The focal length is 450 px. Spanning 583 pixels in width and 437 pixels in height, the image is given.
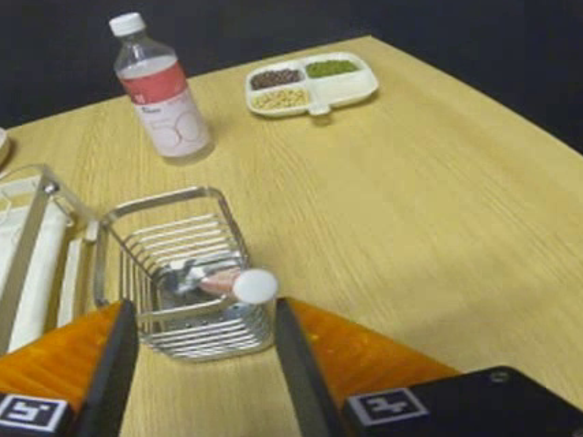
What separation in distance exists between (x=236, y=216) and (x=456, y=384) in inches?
11.88

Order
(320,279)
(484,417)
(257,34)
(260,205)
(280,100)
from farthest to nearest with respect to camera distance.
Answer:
(257,34) → (280,100) → (260,205) → (320,279) → (484,417)

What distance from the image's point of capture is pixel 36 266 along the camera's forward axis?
334mm

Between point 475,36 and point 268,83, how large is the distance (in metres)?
0.414

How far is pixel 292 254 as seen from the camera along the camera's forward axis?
332mm

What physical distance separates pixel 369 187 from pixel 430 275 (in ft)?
0.376

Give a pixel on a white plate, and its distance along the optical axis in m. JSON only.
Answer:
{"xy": [45, 271], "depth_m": 0.321}

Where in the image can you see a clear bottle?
(159, 89)

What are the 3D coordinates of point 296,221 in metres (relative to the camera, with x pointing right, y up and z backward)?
(0.005, -0.003, -0.360)

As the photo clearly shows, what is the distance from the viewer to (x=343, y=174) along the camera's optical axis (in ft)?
1.305

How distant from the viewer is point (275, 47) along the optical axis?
64.7 centimetres

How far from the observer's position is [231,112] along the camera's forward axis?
1.716 ft

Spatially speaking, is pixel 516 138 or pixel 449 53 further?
pixel 449 53

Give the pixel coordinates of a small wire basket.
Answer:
(137,260)

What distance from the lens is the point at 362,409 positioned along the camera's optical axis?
0.278 ft

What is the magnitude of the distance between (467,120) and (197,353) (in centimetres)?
35.6

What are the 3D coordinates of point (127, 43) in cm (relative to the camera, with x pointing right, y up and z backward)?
(-14.3, 18.0, -35.2)

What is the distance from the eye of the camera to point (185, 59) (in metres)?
0.625

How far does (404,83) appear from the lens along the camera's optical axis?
20.09 inches

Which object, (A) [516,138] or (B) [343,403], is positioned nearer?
(B) [343,403]

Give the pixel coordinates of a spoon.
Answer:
[243, 284]
